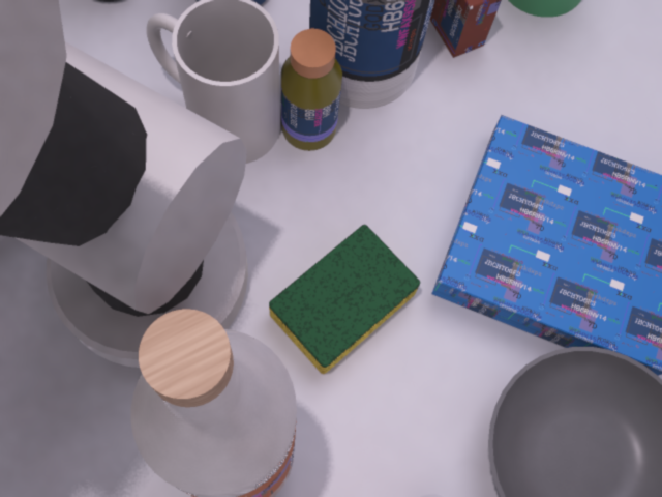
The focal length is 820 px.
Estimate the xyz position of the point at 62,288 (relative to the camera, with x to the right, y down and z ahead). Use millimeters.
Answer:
(-180, 27, 548)

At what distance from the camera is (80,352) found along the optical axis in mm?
569

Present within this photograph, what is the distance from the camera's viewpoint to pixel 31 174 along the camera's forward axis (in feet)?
0.926

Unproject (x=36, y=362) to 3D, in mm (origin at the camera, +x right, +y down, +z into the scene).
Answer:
(-203, 79, 565)

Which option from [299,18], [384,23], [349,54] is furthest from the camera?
[299,18]

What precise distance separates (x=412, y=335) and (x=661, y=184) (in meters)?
0.216

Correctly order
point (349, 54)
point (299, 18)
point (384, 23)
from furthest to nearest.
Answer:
point (299, 18) → point (349, 54) → point (384, 23)

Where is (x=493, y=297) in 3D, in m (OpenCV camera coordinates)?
(0.113, 0.034, 0.565)

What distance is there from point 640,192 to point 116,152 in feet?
1.338

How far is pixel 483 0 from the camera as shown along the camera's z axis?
60.6 centimetres

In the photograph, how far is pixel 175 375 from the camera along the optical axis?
0.872 ft

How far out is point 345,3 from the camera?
53.0 centimetres

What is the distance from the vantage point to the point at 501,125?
0.612 m

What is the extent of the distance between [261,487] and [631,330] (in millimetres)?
293

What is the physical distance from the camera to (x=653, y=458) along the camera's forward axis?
1.814 ft

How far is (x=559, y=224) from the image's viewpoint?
0.587 m

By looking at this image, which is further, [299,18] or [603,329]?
[299,18]

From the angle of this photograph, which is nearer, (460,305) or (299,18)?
(460,305)

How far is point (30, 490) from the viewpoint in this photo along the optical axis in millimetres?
536

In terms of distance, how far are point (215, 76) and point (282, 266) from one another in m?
0.155

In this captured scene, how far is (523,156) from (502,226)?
0.059m

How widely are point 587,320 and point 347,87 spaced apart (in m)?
0.245

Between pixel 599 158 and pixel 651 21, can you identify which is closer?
pixel 599 158
